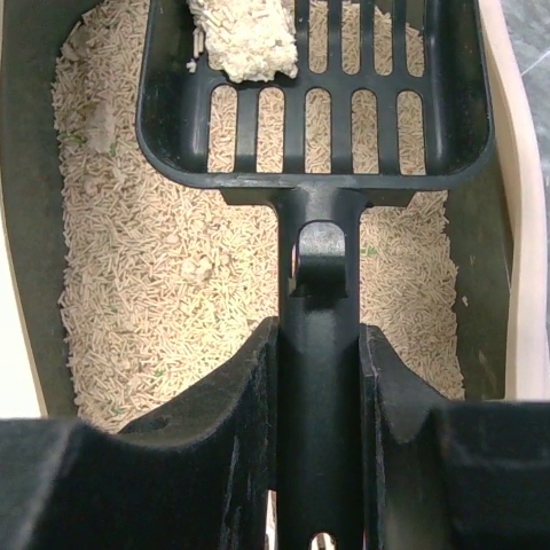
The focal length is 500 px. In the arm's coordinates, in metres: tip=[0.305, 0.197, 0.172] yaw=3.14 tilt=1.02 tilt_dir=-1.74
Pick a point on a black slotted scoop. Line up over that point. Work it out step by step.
Black slotted scoop: pixel (319, 453)
Spot straight below the gripper: (327, 335)
Gap right in the image ≈ -0.008 m
Gap up in the image ≈ -0.027 m
Image right, in the arm's axes = (cos(yaw), sin(yaw)) = (cos(3.14), sin(3.14)) = (-1.000, 0.002)
Image up, in the arm's axes = (-sin(yaw), cos(yaw)) = (-0.002, -1.000)
Move = gap right · image right + gap up · image up = -0.008 · (-1.000, 0.002) + (-0.027) · (-0.002, -1.000) = (0.008, 0.027) m
Goal = tip + move = (0.305, 0.197) + (0.008, 0.027) = (0.313, 0.224) m
Distance to move = √(0.008² + 0.027²) = 0.028 m
Already lined up (within 0.02 m)? 0.028 ≥ 0.02, so no
